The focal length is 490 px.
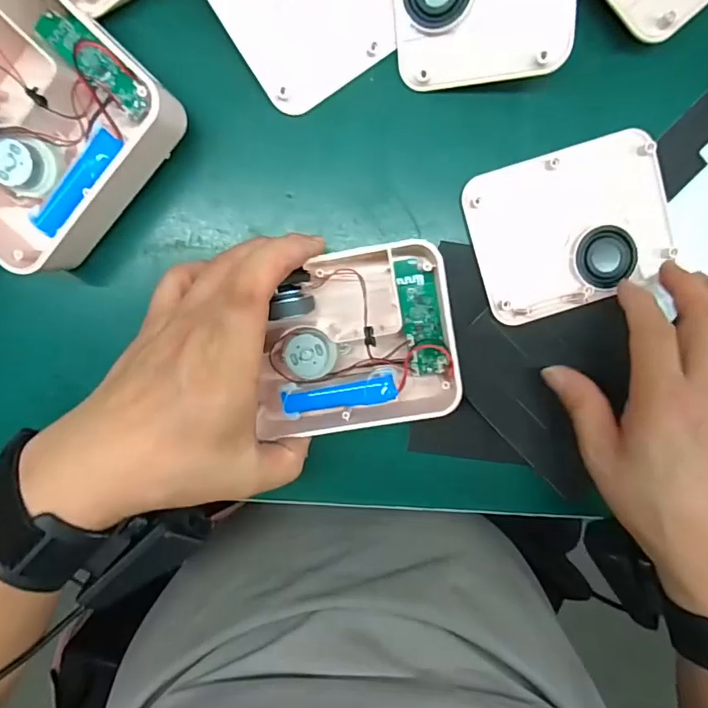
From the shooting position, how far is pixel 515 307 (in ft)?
1.026

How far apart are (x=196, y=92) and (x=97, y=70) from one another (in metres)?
0.052

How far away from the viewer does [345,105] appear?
0.299 meters

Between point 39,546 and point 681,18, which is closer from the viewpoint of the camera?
point 39,546

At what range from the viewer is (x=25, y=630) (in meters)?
0.247

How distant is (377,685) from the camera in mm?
240

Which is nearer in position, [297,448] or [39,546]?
[39,546]

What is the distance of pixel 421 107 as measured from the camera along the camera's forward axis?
11.87 inches

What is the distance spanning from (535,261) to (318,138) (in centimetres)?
15.8

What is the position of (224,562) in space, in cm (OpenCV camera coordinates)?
(-8.8, 14.1, 33.2)

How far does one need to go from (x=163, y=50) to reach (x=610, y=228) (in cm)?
29.2

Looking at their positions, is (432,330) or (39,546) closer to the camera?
(39,546)

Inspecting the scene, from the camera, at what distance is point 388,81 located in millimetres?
298

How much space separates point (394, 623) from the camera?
0.264 metres

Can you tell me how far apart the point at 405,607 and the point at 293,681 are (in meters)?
0.069

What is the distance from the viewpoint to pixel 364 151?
0.306 metres

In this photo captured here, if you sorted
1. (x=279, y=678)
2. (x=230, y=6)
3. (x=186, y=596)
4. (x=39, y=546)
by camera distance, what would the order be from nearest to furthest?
(x=39, y=546) < (x=279, y=678) < (x=230, y=6) < (x=186, y=596)

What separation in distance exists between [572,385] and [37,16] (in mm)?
359

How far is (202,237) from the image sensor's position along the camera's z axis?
0.309 meters

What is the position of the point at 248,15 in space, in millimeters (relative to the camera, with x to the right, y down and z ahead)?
(-60, -193, 276)

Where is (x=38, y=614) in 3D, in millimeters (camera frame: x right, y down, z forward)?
(-161, 132, 252)

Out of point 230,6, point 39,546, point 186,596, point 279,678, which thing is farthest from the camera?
point 186,596
